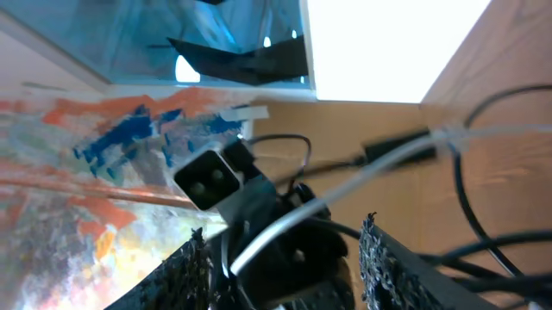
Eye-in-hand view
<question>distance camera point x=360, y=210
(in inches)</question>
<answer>35.5</answer>
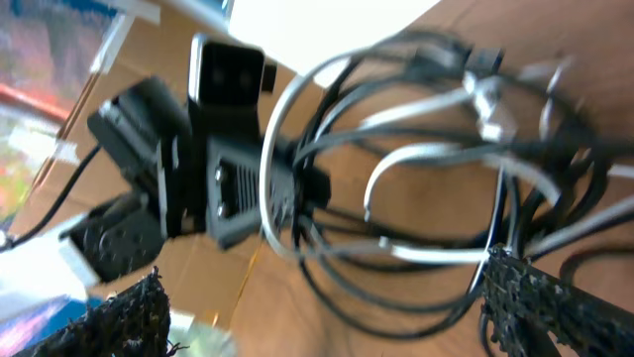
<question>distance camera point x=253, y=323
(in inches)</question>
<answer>29.9</answer>
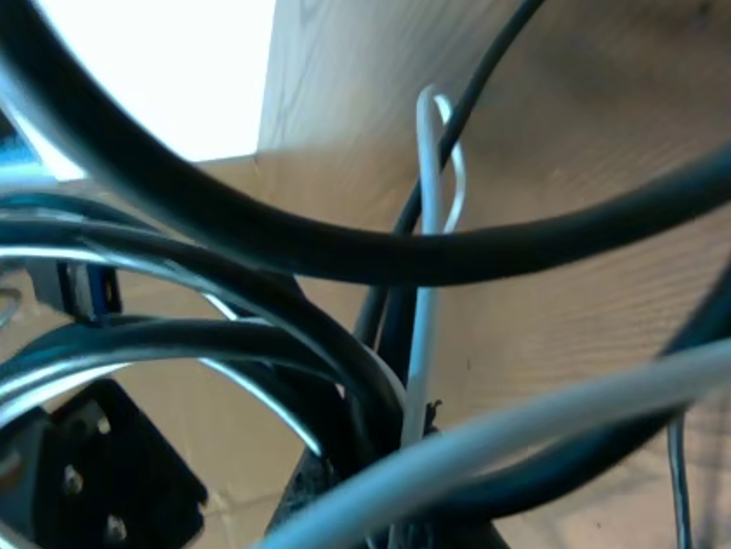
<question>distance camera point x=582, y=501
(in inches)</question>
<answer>10.5</answer>
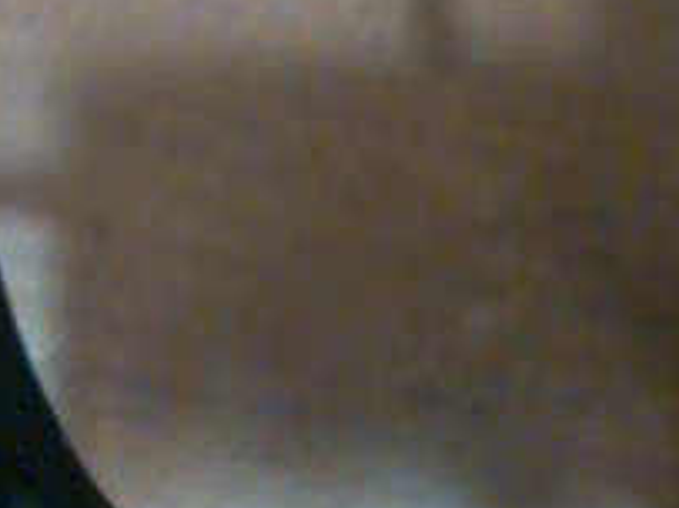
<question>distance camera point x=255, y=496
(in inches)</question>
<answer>4.5</answer>
